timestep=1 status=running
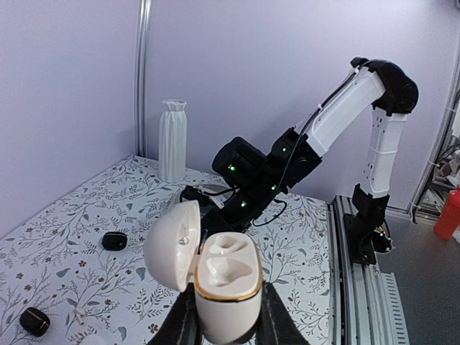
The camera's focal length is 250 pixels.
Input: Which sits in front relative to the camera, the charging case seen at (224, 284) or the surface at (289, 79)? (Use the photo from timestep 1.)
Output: Of the charging case seen at (224, 284) and the surface at (289, 79), the shallower in depth is the charging case seen at (224, 284).
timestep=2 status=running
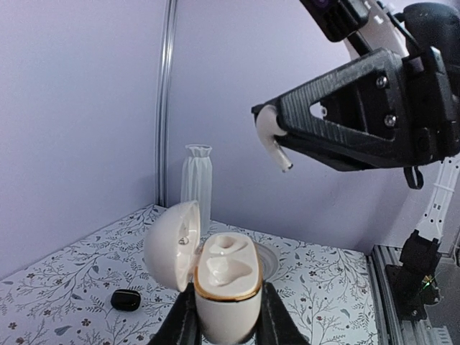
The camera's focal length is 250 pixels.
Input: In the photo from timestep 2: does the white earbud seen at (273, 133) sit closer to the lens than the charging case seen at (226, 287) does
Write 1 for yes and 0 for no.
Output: 0
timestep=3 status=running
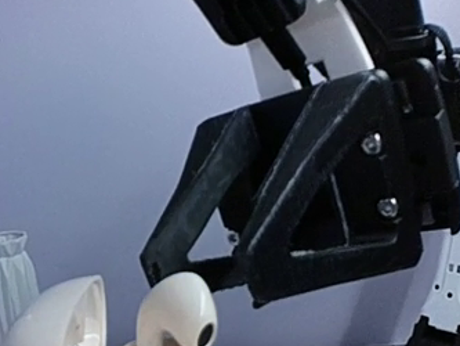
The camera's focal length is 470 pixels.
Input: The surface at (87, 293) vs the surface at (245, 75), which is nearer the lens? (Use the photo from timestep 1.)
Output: For the surface at (87, 293) versus the surface at (245, 75), closer to the camera is the surface at (87, 293).
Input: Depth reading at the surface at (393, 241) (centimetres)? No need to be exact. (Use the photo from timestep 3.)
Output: The z-distance from the camera to the surface at (393, 241) is 14 centimeters.
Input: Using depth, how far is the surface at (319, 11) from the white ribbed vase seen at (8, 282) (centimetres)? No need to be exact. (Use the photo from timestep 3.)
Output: The segment joining the surface at (319, 11) and the white ribbed vase seen at (8, 282) has a length of 55 centimeters.
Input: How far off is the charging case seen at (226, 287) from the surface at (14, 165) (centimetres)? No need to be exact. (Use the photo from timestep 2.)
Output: The surface at (14, 165) and the charging case seen at (226, 287) are 52 centimeters apart.
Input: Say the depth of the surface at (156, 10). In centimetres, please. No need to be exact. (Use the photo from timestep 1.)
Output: From where the picture was taken, the surface at (156, 10) is about 69 centimeters away.
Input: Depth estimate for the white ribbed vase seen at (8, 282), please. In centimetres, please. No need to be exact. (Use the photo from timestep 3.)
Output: The camera is separated from the white ribbed vase seen at (8, 282) by 56 centimeters.
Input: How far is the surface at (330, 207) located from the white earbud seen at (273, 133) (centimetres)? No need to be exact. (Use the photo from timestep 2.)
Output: The surface at (330, 207) and the white earbud seen at (273, 133) are 63 centimeters apart.
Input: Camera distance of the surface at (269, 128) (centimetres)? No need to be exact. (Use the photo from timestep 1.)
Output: The distance between the camera and the surface at (269, 128) comes out to 74 centimeters.
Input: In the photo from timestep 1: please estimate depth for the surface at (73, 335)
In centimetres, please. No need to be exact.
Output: The surface at (73, 335) is at a depth of 27 centimeters.
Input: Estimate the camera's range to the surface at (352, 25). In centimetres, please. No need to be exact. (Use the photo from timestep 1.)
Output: Relative to the camera, the surface at (352, 25) sits at a depth of 55 centimeters.
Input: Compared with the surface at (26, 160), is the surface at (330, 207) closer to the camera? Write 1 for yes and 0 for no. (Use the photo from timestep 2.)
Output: 0
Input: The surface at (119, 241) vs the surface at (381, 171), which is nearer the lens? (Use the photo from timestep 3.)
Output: Measured from the camera, the closer of the surface at (119, 241) and the surface at (381, 171) is the surface at (381, 171).
